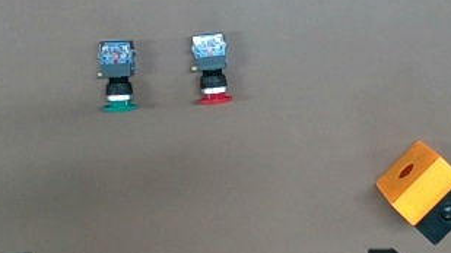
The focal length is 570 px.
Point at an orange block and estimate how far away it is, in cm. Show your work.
Position in the image: (419, 180)
Endpoints: (393, 206), (441, 158)
Size in pixels = sqrt((441 - 393)^2 + (206 - 158)^2) = 68 px
Physical size ≈ 7.0 cm
Depth = focal length * physical size / size in pixels = 570 * 7.0 / 68 = 58.7 cm
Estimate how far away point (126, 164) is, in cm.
65.1
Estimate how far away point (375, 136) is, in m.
0.647
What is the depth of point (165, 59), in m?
0.640
